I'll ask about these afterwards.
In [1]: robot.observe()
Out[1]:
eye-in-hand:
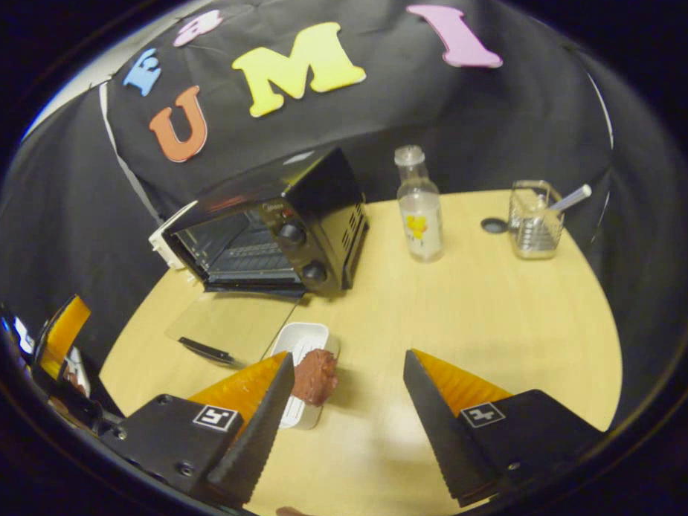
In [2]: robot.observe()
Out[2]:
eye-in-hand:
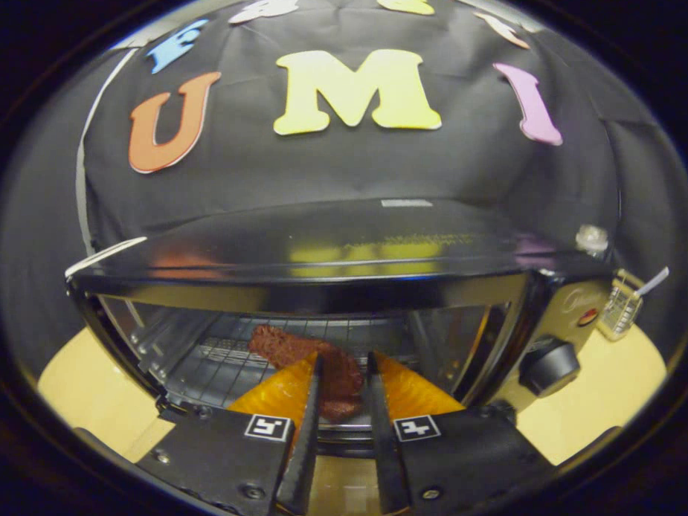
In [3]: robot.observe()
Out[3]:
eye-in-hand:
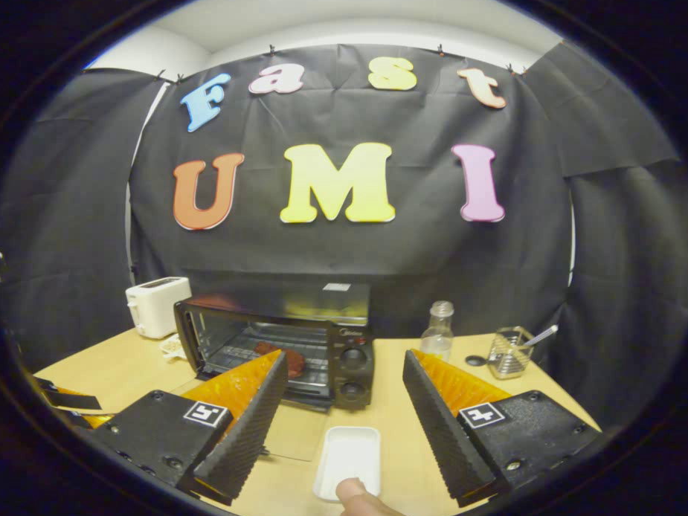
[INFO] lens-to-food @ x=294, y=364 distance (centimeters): 42.5
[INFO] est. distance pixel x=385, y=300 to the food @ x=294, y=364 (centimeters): 37.7
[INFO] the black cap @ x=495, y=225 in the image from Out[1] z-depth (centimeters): 39.3
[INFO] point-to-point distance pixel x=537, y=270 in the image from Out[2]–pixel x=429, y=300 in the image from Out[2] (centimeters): 4.9
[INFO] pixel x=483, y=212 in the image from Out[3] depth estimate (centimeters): 65.0
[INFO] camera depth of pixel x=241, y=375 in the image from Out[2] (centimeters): 21.8
